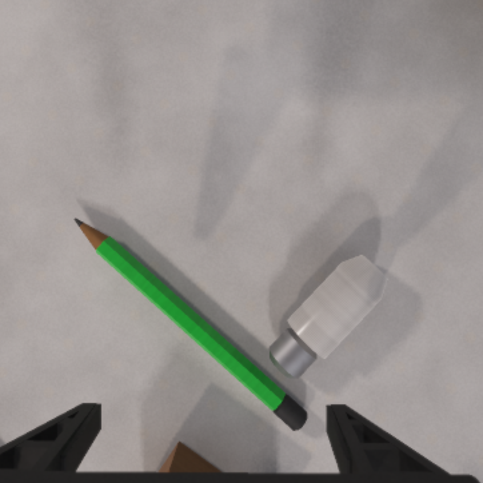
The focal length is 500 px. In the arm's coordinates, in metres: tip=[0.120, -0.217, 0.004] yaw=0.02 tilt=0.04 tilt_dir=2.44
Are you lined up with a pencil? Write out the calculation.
Pencil: pixel (196, 328)
Spot straight below the gripper: (224, 367)
Error right in the image ≈ -0.011 m
Error up in the image ≈ 0.015 m
Image right, in the arm's axes = (cos(yaw), sin(yaw)) = (cos(0.02), sin(0.02)) = (1.000, 0.020)
Image up, in the arm's axes = (-sin(yaw), cos(yaw)) = (-0.020, 1.000)
Move = error right × image right + error up × image up = -0.011 × (1.000, 0.020) + 0.015 × (-0.020, 1.000) = (-0.011, 0.015) m
New position = tip + move = (0.120, -0.217) + (-0.011, 0.015) = (0.109, -0.202) m
Length of the move = √((-0.011)² + 0.015²) = 0.019 m
Lined up (within 0.02 m)? 0.019 < 0.02, so yes
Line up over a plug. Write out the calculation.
Plug: pixel (328, 315)
Spot straight below the gripper: (224, 367)
Error right in the image ≈ 0.036 m
Error up in the image ≈ 0.023 m
Image right, in the arm's axes = (cos(yaw), sin(yaw)) = (cos(0.02), sin(0.02)) = (1.000, 0.020)
Image up, in the arm's axes = (-sin(yaw), cos(yaw)) = (-0.020, 1.000)
Move = error right × image right + error up × image up = 0.036 × (1.000, 0.020) + 0.023 × (-0.020, 1.000) = (0.036, 0.024) m
New position = tip + move = (0.120, -0.217) + (0.036, 0.024) = (0.156, -0.193) m
Length of the move = √(0.036² + 0.024²) = 0.043 m
Lined up before moving (within 0.02 m)? 0.043 ≥ 0.02, so no
